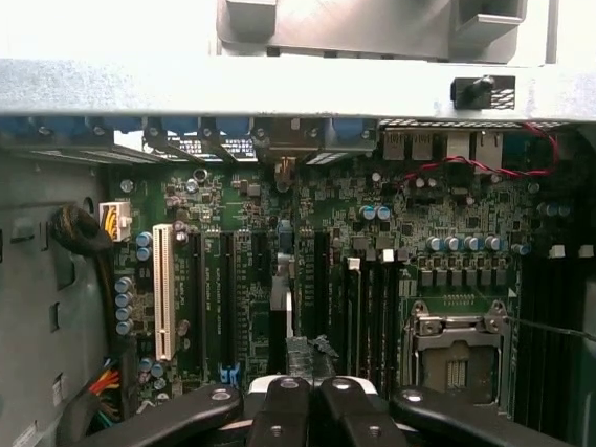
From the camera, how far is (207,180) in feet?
0.873

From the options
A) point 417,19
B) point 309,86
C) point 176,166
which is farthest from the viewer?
point 417,19

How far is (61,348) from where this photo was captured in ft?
0.701

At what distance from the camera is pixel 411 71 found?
12.0cm

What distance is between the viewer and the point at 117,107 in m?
0.115

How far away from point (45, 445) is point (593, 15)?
435 millimetres

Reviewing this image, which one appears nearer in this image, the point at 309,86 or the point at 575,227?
the point at 309,86

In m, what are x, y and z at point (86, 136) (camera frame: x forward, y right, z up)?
(0.154, -0.081, 0.033)

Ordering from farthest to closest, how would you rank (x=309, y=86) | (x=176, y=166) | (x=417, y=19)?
(x=417, y=19)
(x=176, y=166)
(x=309, y=86)

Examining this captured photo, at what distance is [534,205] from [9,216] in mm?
306

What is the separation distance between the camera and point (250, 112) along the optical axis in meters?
0.119

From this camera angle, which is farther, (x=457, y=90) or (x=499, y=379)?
(x=499, y=379)

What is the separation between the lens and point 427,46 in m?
0.286

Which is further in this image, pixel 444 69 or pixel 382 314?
pixel 382 314

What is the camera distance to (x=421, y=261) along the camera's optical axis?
280mm

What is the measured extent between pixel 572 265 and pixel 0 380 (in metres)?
0.335

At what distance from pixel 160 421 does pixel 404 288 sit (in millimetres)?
218

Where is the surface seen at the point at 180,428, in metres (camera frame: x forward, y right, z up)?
(0.086, -0.025, -0.044)

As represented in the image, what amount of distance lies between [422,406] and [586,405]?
10.78 inches

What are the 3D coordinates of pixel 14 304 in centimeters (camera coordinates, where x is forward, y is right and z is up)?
(17.3, -12.3, -3.5)

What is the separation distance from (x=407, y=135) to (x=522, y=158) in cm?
8.5

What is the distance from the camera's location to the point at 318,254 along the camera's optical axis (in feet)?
0.894

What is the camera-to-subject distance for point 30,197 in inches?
7.27
